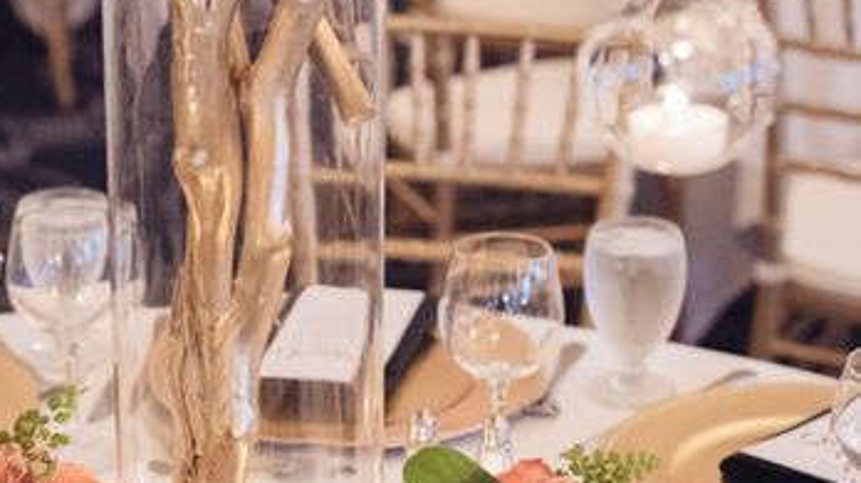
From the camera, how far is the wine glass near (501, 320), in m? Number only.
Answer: 2.49
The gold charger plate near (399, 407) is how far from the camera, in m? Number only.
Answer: 2.66
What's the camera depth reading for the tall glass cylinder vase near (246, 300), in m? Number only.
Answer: 2.11
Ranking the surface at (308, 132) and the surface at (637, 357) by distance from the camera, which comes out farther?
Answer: surface at (637, 357)
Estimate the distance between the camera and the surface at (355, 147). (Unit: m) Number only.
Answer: 2.13
